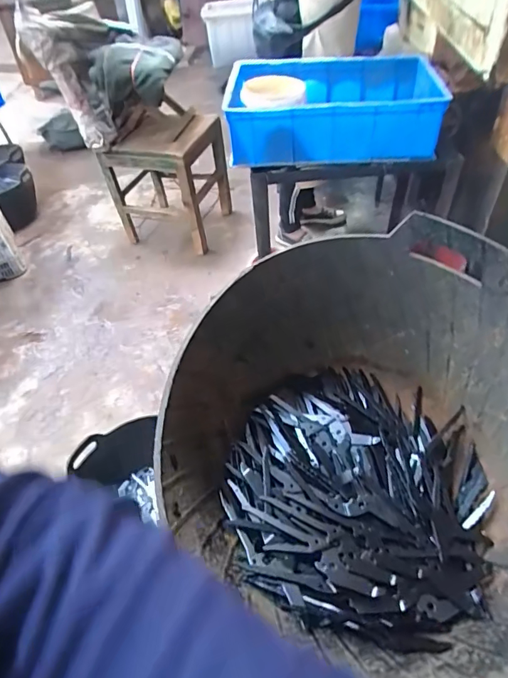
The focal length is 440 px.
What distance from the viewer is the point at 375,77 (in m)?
1.223

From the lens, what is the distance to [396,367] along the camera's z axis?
60.1 cm

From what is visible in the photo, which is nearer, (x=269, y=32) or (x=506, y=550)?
(x=506, y=550)

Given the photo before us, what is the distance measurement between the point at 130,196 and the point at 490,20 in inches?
94.77

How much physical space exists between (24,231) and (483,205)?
241.9 cm

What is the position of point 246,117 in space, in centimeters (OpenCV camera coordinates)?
(-1.7, -52.0, 102.2)

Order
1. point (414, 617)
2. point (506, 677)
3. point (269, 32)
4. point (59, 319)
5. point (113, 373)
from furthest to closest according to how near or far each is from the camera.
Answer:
1. point (59, 319)
2. point (113, 373)
3. point (269, 32)
4. point (414, 617)
5. point (506, 677)

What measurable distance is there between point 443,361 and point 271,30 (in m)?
1.326

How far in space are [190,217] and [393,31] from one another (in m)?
1.002

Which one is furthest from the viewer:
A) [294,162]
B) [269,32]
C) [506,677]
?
[269,32]

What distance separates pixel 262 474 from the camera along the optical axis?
1.593 feet

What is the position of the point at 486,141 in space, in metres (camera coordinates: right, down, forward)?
(0.716, -0.608, 1.343)

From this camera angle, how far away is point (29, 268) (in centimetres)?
214.0

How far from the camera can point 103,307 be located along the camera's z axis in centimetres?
189.2

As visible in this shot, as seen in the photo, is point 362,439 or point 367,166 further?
point 367,166

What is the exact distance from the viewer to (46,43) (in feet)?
5.086

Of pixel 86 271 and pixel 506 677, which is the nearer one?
pixel 506 677

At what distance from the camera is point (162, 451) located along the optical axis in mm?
402

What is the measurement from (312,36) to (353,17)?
0.445ft

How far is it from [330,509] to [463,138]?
1.353 metres

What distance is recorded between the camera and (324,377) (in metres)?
0.618

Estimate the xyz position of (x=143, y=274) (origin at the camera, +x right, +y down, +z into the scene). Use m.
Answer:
(-0.508, -0.297, 2.013)

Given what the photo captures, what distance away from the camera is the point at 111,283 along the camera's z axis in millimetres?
1993
